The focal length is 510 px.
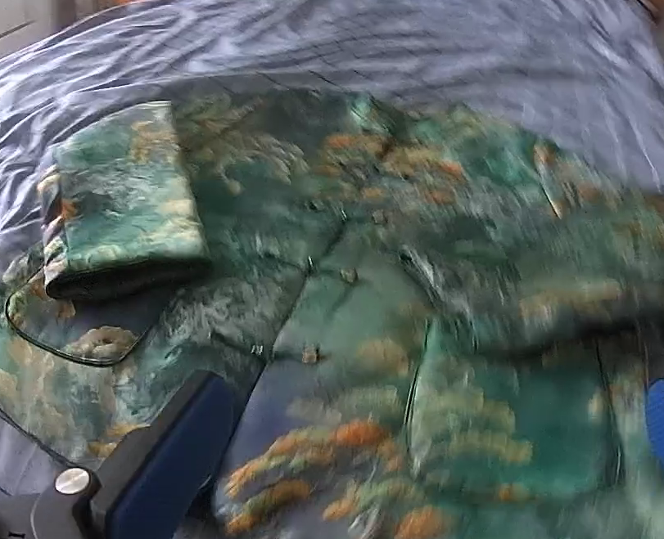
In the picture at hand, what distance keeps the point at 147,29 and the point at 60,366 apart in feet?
3.090

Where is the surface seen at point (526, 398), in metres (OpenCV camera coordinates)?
(0.132, 0.093, 0.328)

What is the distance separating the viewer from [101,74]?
80.5 cm

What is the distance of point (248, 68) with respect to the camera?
0.841m

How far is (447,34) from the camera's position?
3.704ft

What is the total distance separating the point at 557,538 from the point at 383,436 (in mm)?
126

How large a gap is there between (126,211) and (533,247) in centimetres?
37.9

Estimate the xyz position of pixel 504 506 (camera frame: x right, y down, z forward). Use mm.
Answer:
(97, 146, 270)

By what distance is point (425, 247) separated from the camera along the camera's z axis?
45.1cm

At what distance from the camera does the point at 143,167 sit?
0.507 m

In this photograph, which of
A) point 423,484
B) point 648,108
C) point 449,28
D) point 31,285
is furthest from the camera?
point 449,28

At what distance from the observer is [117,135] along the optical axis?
0.548 m

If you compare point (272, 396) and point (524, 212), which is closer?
point (272, 396)

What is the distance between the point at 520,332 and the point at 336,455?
170 mm

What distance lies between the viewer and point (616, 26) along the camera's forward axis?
1.212 metres

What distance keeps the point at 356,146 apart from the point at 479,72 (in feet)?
1.526

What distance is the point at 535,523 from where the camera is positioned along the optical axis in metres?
0.258

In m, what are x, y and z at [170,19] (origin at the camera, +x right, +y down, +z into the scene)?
(-0.418, -0.585, 1.081)

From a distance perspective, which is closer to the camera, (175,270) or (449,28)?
(175,270)

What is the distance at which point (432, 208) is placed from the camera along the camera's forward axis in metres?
0.505

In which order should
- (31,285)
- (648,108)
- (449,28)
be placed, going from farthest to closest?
1. (449,28)
2. (648,108)
3. (31,285)

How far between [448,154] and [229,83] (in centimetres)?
37.9
